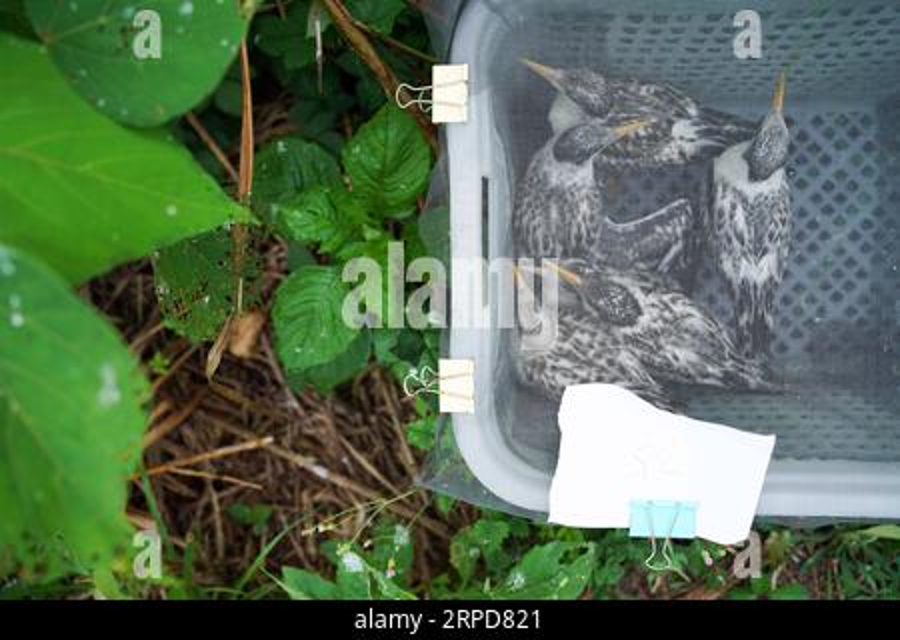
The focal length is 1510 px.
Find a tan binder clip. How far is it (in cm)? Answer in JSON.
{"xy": [441, 95], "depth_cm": 85.6}
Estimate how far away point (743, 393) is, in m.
0.961
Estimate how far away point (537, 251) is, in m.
0.947
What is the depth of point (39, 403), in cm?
66.8
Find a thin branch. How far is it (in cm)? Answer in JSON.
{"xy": [209, 457], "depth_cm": 107.3}
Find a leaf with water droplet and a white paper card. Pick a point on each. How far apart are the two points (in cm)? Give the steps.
Leaf with water droplet: at (389, 163), depth ≈ 88.9 cm
White paper card: at (653, 465), depth ≈ 89.5 cm
Gap across the image ≈ 23.8 cm
Depth gap = 89.5 − 88.9 = 0.6 cm
Distance = √(gap across the image² + depth gap²) = √(23.8² + 0.6²) = 23.8 cm
